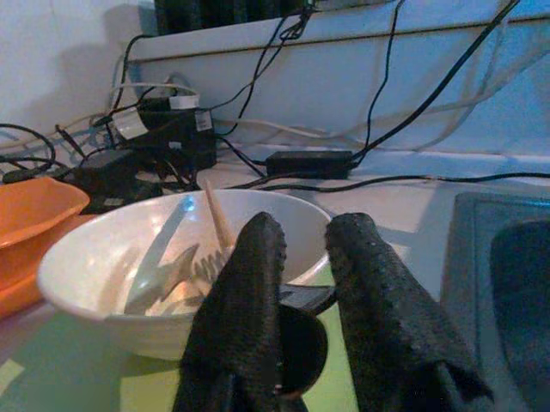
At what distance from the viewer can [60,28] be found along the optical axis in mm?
587

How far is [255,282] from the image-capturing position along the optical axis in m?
0.068

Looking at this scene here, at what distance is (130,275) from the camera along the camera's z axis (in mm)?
238

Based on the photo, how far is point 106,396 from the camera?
0.171 metres

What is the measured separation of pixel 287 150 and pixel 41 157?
0.396 m

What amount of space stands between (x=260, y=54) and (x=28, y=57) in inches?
14.58

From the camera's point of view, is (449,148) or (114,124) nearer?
(449,148)

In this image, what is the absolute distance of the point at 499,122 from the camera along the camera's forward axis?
43.2 centimetres

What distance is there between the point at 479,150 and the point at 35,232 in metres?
0.498

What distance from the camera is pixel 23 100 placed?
1.814 ft

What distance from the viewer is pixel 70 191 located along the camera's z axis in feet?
1.098

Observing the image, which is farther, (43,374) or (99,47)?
(99,47)

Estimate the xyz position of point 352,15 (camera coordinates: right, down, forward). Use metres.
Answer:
(0.100, -0.250, 0.451)

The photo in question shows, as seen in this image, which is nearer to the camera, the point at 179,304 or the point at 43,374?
the point at 43,374

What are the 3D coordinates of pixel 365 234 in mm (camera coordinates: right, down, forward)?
(22, 7, 84)

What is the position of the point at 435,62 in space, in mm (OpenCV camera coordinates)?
(200, -180, 432)

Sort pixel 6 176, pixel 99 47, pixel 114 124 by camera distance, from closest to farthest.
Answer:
pixel 6 176
pixel 114 124
pixel 99 47

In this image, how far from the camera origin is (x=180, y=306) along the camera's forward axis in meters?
0.234

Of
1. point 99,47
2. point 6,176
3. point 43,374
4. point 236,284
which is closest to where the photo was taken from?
point 236,284

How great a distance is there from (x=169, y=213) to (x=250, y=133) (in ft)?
1.215

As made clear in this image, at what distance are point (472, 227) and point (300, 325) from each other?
1.068ft

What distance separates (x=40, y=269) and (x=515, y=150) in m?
0.510

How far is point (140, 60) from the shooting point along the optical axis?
0.686 meters
